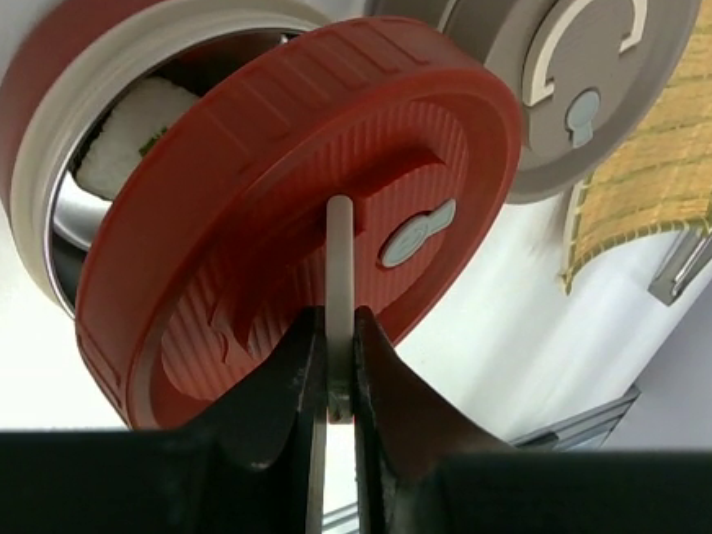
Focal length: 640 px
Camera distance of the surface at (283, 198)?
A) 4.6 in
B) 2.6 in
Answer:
A
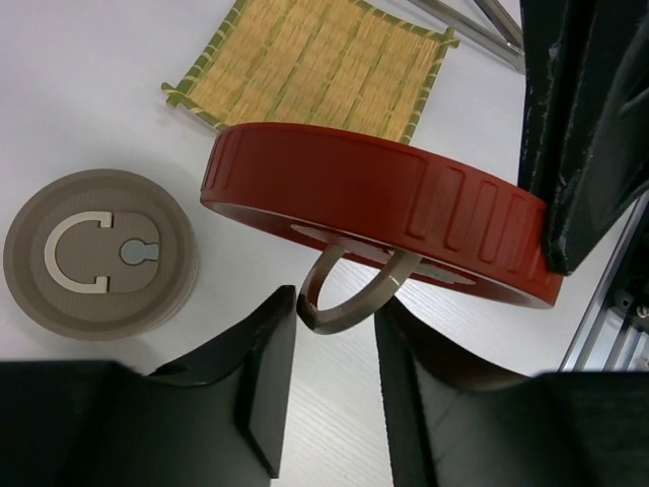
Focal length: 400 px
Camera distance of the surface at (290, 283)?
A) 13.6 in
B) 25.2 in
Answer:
A
